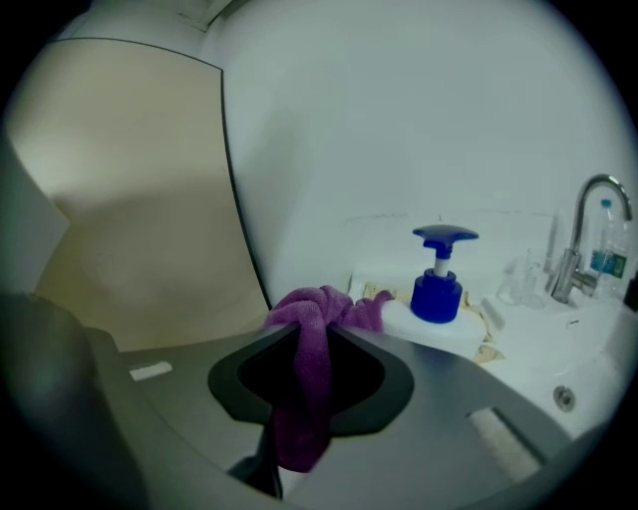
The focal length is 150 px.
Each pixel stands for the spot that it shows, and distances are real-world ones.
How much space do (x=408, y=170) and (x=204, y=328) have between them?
0.602 meters

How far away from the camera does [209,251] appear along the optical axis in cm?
36.9

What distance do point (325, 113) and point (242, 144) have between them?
0.302 metres

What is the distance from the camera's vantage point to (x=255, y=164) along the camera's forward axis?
405 mm

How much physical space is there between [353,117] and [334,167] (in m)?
0.126

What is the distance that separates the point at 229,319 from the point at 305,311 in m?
0.401

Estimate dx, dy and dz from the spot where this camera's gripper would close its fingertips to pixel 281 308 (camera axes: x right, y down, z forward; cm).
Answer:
(-2.2, -0.9, 0.5)

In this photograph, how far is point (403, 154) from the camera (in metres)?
0.243

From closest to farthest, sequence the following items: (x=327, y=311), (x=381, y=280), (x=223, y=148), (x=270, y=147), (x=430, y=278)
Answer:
(x=430, y=278)
(x=327, y=311)
(x=381, y=280)
(x=270, y=147)
(x=223, y=148)

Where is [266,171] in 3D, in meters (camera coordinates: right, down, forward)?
(-0.152, -0.234, 0.393)

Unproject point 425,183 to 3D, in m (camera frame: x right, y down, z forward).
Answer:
(0.203, -0.132, 0.240)

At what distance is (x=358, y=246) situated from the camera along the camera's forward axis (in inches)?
12.96

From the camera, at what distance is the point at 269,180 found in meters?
0.396

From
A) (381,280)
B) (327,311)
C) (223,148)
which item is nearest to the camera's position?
(327,311)

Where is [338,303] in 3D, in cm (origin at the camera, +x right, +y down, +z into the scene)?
(1.4, 3.9, 11.0)

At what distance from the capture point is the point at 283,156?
1.176 feet

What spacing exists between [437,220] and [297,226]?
319mm

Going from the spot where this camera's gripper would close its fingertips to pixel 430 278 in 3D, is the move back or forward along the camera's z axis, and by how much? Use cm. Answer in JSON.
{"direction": "back", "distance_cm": 2.9}

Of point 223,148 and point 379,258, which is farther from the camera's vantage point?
point 223,148

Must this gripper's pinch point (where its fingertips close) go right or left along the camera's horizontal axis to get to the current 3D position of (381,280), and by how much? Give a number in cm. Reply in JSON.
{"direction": "right", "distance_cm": 13.9}

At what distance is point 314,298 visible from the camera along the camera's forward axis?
0.111m

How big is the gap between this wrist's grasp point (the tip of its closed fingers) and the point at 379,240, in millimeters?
253

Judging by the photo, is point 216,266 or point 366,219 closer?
point 366,219

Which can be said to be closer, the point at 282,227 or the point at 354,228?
the point at 354,228

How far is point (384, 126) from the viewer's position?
9.48 inches

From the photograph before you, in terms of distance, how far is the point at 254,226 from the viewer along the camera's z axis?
46.0cm

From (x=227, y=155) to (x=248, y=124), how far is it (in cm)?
13.9
